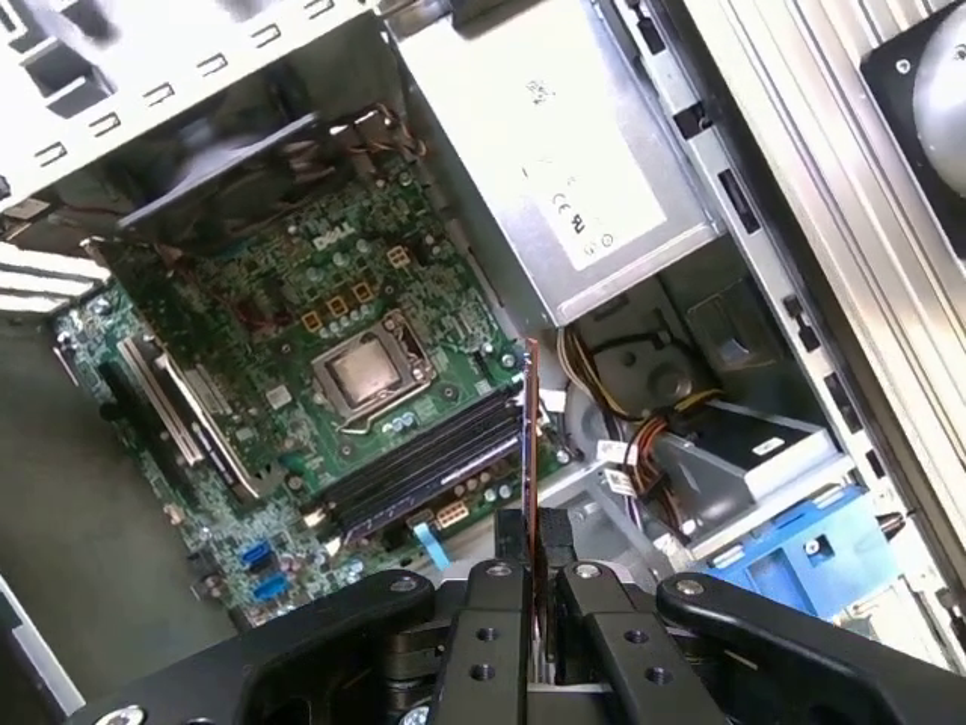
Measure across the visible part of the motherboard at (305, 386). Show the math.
Actual span ≈ 24.5 cm
Edges: (146, 477), (480, 288)
Span in the image = √((480 - 146)² + (477 - 288)²) = 384 px
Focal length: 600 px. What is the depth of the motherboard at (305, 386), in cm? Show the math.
Distance from the camera = focal length · actual span / span in the image = 600 · 24.5 / 384 = 38.3 cm
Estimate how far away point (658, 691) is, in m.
0.078
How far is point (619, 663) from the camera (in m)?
0.084
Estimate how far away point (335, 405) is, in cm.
37.8
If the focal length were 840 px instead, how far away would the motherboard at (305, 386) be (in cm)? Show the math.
Distance from the camera = focal length · actual span / span in the image = 840 · 24.5 / 384 = 53.6 cm
